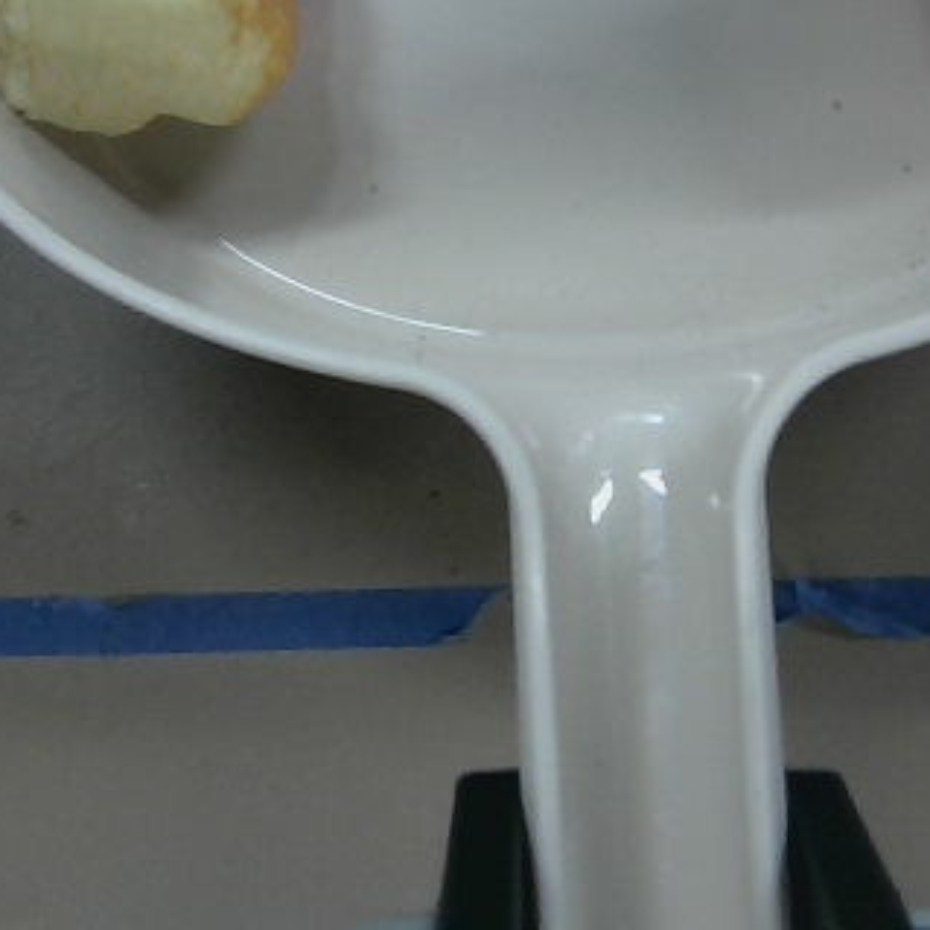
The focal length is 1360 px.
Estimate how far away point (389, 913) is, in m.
0.22
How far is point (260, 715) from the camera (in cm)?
22.8
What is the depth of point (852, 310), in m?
0.21
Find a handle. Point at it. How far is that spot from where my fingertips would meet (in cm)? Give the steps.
Where the fingertips would meet: at (648, 858), depth ≈ 16.0 cm
Handle: at (637, 488), depth ≈ 16.2 cm
Forward = object depth − fingertip depth = 16.2 − 16.0 = 0.2 cm
Right of the fingertips ≈ -0.1 cm
Down from the fingertips ≈ -4.4 cm
Total distance = √(forward² + right² + down²) = √(0.2² + (-0.1)² + (-4.4)²) = 4.4 cm
